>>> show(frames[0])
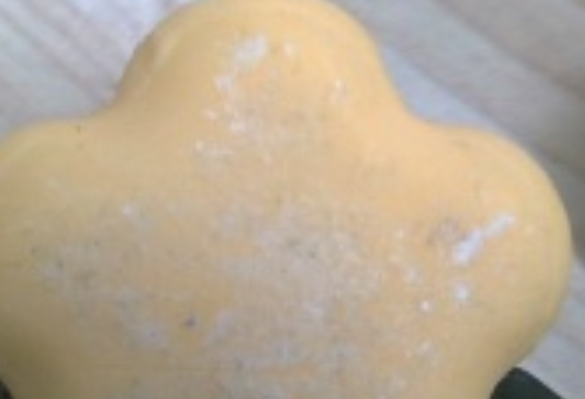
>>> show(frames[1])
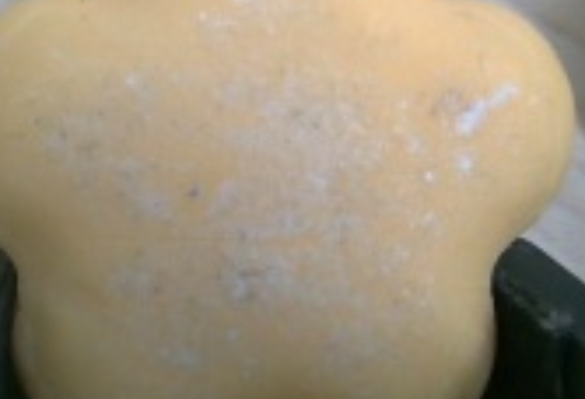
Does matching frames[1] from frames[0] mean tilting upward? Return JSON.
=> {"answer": "no"}
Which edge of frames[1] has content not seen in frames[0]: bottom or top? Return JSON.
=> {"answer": "bottom"}
